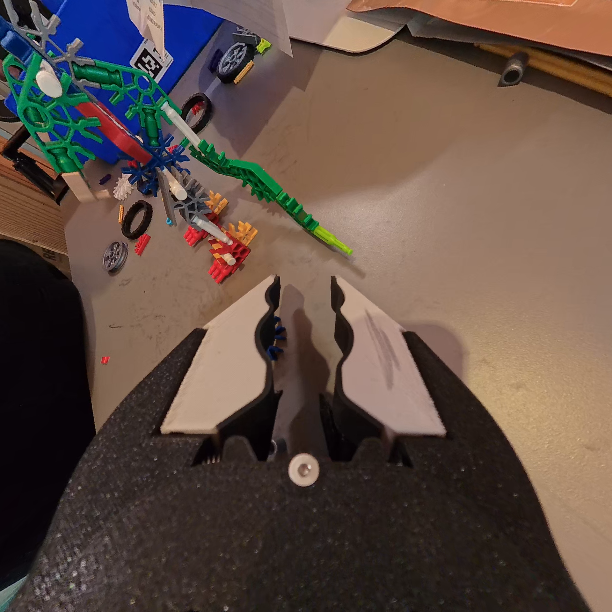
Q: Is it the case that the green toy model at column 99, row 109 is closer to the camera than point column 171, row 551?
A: No
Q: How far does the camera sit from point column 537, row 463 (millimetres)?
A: Looks like 98 millimetres.
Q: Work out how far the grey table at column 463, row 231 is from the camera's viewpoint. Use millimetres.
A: About 130 millimetres.
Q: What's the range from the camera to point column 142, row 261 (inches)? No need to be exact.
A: 10 inches from the camera.
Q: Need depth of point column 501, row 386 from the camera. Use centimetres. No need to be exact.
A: About 11 centimetres.
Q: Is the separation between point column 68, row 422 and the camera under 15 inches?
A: Yes
